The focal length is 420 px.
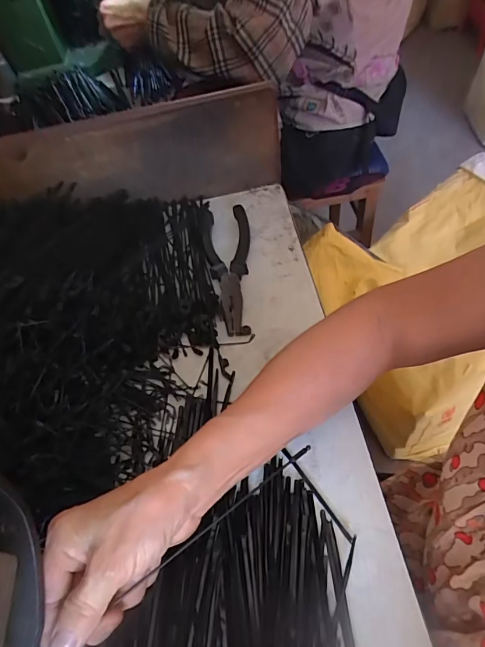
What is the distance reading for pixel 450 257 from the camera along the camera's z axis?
3.151 feet

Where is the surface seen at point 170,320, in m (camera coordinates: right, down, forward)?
(-0.073, -0.002, 0.431)

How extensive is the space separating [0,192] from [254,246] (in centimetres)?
31.9

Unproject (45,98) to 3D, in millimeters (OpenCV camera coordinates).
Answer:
(-331, -375, 749)

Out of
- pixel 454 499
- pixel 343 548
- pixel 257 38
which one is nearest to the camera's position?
pixel 454 499

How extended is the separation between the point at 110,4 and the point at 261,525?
2.858ft

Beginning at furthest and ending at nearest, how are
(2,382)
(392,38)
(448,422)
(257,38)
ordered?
(448,422), (392,38), (257,38), (2,382)

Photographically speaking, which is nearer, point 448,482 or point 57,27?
point 448,482

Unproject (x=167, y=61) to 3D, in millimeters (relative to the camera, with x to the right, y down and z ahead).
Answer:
(-127, -445, 764)

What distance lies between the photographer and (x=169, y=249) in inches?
19.88

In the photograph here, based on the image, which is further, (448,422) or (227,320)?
(448,422)

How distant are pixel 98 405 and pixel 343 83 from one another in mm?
777

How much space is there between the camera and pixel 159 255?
1.665 ft

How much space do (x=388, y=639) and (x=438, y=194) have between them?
92.4cm

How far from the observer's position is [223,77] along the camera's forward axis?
73.5 cm

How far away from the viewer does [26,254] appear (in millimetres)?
449

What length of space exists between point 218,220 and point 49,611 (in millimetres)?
442

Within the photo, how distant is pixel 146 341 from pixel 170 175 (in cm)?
23.8

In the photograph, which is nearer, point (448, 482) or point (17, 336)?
point (448, 482)

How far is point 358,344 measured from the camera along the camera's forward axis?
11.94 inches

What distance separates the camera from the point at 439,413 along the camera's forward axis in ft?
2.764

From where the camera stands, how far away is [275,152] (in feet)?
1.786

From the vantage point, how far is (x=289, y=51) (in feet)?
2.315
